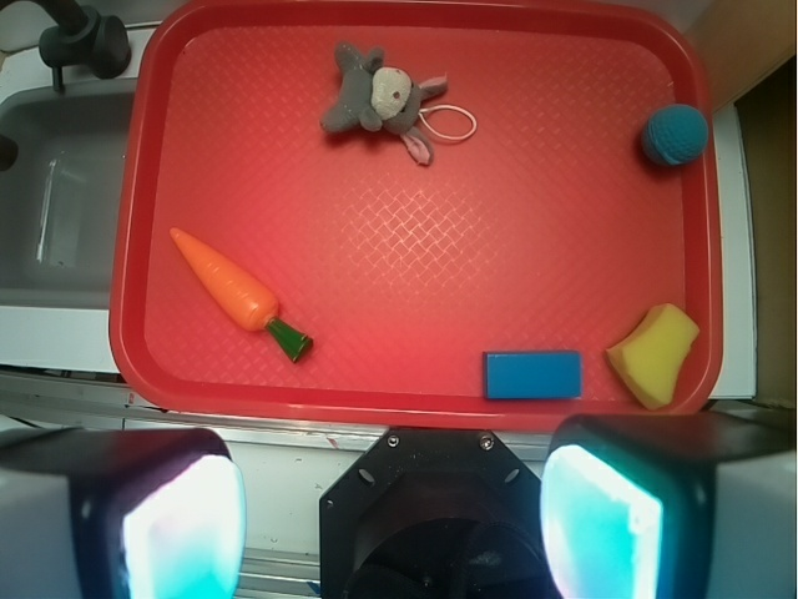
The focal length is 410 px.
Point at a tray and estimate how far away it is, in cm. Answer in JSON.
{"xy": [412, 250], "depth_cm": 28.8}
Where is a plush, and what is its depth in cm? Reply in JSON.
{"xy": [374, 97], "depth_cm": 26.3}
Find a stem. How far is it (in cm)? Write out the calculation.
Location: (291, 338)
Edges: (271, 320), (305, 354)
Span in pixels = sqrt((305 - 271)^2 + (354 - 320)^2) = 48 px
Physical span ≈ 3.1 cm
Depth = focal length * physical span / span in pixels = 410 * 3.1 / 48 = 26.5 cm
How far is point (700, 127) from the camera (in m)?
0.256
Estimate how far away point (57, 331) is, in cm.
29.6
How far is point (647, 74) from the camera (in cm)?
29.2
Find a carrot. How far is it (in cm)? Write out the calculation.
Location: (228, 283)
Edges: (223, 310), (251, 276)
Span in pixels = sqrt((251 - 223)^2 + (310 - 276)^2) = 44 px
Physical span ≈ 2.9 cm
Depth = focal length * physical span / span in pixels = 410 * 2.9 / 44 = 27.0 cm
